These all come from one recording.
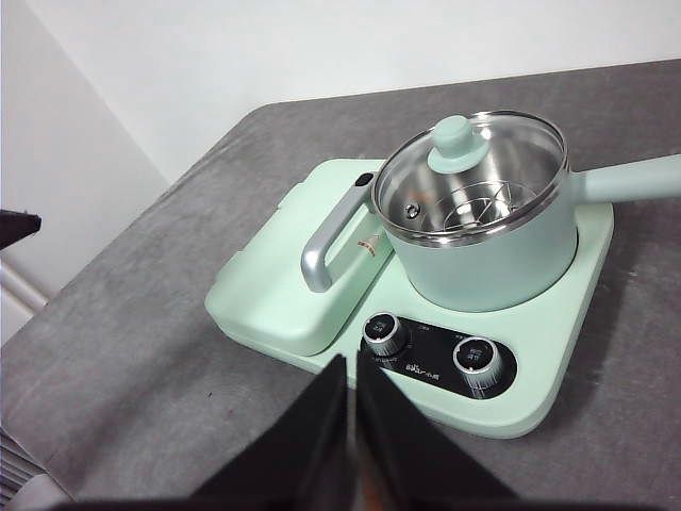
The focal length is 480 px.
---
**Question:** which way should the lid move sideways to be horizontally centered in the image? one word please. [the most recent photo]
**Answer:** left

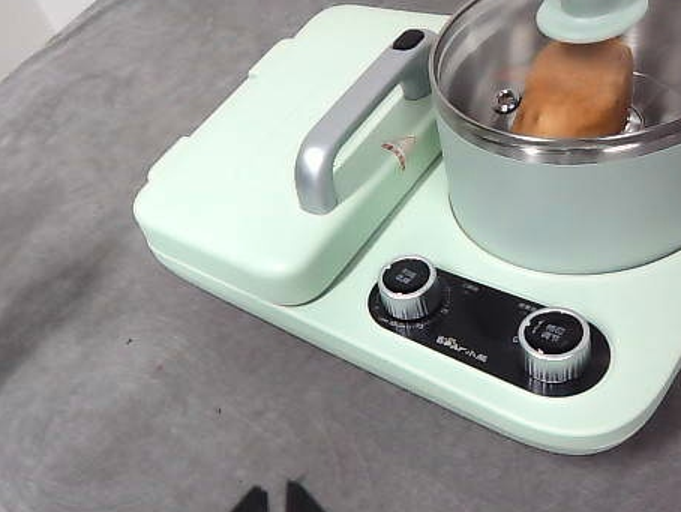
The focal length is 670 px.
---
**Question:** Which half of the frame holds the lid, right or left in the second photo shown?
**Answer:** left

